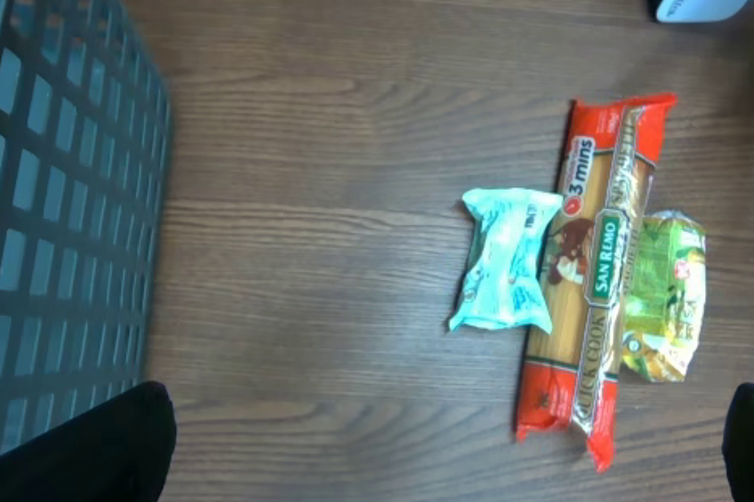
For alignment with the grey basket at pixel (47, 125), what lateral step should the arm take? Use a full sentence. The TCP must translate sideways to align with the grey basket at pixel (47, 125), by 19.5 cm to the left.
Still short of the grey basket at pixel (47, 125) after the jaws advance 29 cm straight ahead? No
